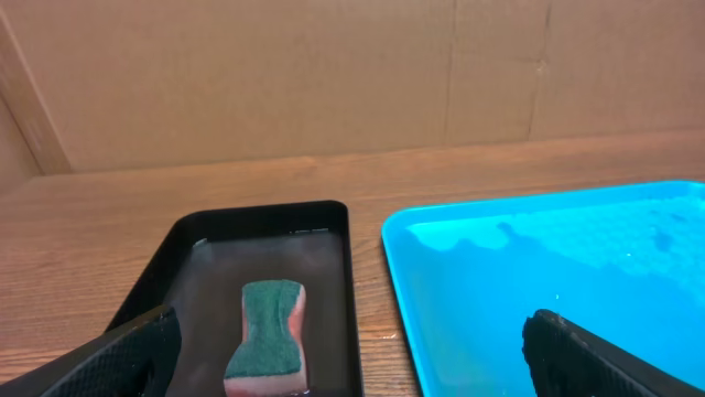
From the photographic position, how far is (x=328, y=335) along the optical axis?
29.2 cm

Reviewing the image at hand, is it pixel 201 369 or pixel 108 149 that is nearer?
pixel 201 369

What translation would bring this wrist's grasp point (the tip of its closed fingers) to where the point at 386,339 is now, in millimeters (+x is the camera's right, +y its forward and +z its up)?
(27, 194, -79)

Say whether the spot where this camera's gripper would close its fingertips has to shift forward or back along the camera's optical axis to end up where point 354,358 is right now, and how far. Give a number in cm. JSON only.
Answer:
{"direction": "forward", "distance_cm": 17.1}

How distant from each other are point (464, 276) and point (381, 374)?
129mm

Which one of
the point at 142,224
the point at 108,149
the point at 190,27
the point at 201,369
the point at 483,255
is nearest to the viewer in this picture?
the point at 201,369

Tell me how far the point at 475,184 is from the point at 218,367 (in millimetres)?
385

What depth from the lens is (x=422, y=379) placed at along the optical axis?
23.9 cm

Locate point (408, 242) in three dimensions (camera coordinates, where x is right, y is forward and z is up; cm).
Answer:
(5.9, 39.3, -4.6)

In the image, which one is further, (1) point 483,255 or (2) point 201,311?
(1) point 483,255

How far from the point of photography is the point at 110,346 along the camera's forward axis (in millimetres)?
69

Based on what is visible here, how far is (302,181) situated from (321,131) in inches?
4.49

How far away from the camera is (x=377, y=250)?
389 millimetres

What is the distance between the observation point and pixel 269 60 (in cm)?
55.4

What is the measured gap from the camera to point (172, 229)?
0.371m

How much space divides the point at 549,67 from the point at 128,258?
0.656m

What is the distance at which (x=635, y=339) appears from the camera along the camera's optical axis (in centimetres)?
27.1

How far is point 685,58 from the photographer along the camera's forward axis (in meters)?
0.568

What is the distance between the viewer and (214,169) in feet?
1.983

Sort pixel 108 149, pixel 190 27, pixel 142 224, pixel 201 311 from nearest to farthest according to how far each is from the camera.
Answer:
pixel 201 311 < pixel 142 224 < pixel 190 27 < pixel 108 149

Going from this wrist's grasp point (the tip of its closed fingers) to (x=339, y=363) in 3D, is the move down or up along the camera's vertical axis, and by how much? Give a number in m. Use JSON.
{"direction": "down", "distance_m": 0.090}

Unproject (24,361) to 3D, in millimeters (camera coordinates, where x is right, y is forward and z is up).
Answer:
(-272, 293, -133)

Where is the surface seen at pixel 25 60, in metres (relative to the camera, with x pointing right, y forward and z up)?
(-0.506, 0.546, 0.215)

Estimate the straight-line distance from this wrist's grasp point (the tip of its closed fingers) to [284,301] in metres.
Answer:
0.212

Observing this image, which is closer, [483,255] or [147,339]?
[147,339]

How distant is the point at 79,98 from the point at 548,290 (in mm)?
715

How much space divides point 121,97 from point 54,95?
0.107 metres
